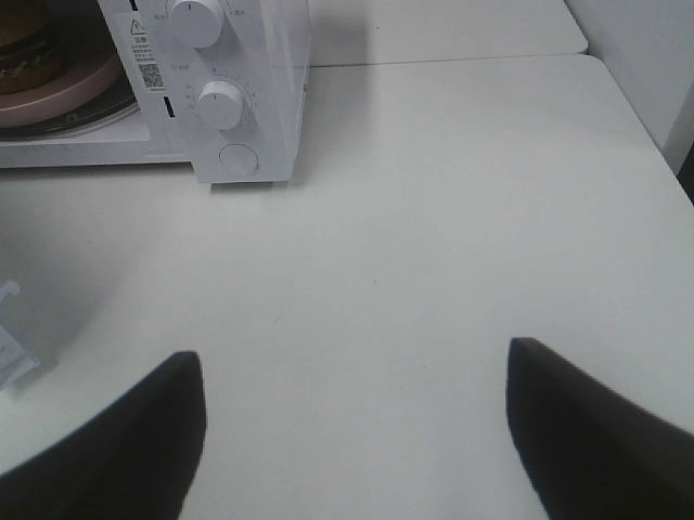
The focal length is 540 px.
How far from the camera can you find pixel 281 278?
18.19 inches

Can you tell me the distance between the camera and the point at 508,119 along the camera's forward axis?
596 mm

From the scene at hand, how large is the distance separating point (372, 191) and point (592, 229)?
20.1 cm

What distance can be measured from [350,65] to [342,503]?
519mm

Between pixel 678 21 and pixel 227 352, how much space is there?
502 mm

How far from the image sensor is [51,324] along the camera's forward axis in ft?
1.453

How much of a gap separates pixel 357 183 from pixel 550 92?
26.4cm

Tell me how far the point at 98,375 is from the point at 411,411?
233 millimetres

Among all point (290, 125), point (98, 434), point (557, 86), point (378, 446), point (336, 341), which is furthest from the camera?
point (557, 86)

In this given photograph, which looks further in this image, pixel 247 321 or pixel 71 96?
pixel 71 96

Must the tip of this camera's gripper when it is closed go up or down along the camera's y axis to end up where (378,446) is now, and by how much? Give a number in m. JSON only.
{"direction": "down", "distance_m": 0.106}

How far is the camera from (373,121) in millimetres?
605

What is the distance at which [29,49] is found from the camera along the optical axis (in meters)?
0.527

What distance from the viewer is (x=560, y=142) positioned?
565 millimetres

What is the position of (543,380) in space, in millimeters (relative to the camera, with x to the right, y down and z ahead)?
(36, 26, 99)

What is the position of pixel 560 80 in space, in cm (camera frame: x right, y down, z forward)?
(24.9, -18.7, 64.2)

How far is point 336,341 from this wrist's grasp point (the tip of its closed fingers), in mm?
301

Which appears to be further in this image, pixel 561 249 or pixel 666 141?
pixel 666 141

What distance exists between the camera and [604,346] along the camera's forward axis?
403mm

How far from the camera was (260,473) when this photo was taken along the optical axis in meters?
0.354

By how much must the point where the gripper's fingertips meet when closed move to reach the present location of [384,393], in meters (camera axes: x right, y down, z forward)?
(0.026, 0.078, 0.266)

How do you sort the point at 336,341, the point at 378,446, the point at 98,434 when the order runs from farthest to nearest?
the point at 336,341, the point at 378,446, the point at 98,434

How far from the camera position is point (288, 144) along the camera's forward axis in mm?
501

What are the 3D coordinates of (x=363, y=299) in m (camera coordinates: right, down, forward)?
(0.013, 0.048, 0.442)

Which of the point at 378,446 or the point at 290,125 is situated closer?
the point at 378,446

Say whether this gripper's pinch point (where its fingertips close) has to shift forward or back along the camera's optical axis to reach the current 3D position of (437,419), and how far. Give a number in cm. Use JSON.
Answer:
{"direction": "forward", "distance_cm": 25.2}

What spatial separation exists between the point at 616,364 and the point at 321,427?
21.5 cm
